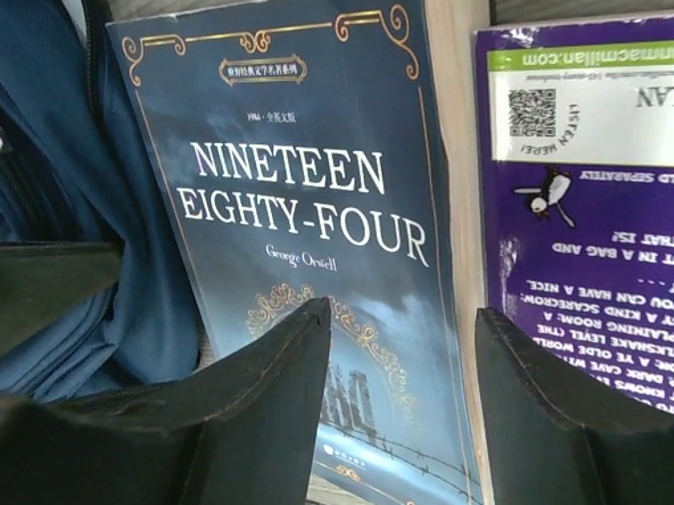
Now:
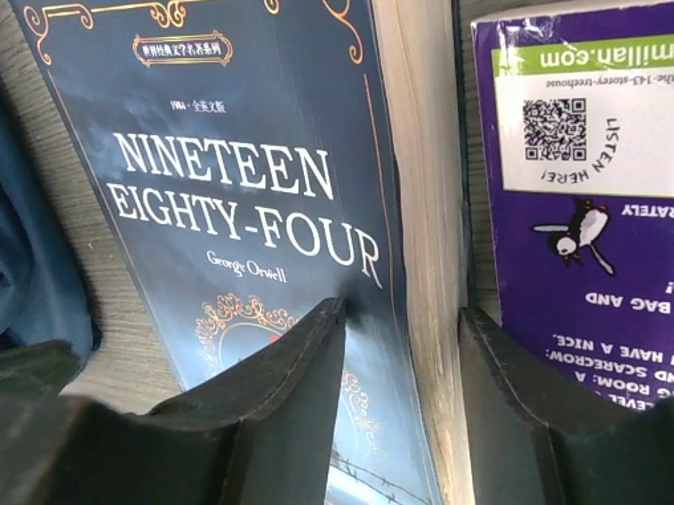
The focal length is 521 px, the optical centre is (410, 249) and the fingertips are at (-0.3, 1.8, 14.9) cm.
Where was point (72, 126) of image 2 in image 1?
[151, 138]
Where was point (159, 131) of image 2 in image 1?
[234, 140]
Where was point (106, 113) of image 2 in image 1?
[187, 125]
